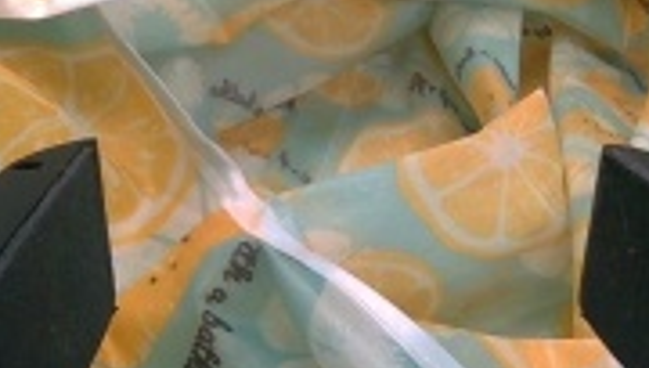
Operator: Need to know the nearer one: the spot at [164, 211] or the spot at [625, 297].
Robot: The spot at [625, 297].
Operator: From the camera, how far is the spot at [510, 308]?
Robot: About 18.3cm.
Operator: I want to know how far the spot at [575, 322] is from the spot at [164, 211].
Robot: About 9.4cm.
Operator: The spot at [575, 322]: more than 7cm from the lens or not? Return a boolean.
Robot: True
